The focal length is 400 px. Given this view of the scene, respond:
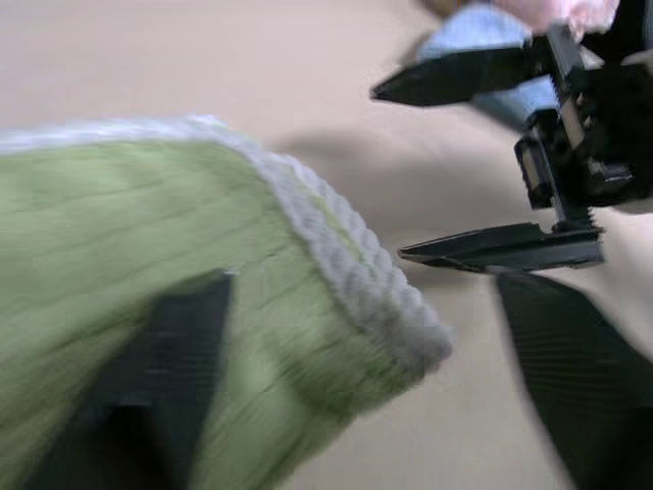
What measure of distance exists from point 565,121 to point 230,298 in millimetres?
141

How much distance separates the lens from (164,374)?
6.3 cm

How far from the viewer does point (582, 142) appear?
0.142m

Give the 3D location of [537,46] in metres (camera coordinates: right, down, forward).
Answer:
(0.092, -0.087, 0.173)

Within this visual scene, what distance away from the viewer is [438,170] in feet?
0.802

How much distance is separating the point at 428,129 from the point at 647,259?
0.164 metres

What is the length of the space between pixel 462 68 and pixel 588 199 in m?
0.076

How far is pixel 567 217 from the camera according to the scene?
151 millimetres

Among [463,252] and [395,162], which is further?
[395,162]

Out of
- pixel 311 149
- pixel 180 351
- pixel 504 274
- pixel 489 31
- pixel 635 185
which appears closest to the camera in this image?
pixel 180 351

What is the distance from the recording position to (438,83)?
0.179m

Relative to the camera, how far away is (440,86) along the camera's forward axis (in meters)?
0.181

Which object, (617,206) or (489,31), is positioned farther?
(489,31)

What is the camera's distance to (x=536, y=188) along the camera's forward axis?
0.167m

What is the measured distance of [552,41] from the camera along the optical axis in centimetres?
16.1

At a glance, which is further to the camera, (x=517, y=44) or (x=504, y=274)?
(x=517, y=44)

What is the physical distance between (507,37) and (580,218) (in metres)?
0.268

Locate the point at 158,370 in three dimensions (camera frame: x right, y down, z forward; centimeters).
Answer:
(-2.7, 2.0, 6.3)

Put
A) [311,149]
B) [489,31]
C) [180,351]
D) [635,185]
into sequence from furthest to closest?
[489,31]
[311,149]
[635,185]
[180,351]

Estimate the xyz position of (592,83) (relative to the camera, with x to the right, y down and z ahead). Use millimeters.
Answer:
(96, -59, 144)

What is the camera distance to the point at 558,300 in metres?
0.080

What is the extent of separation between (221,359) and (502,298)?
69 millimetres
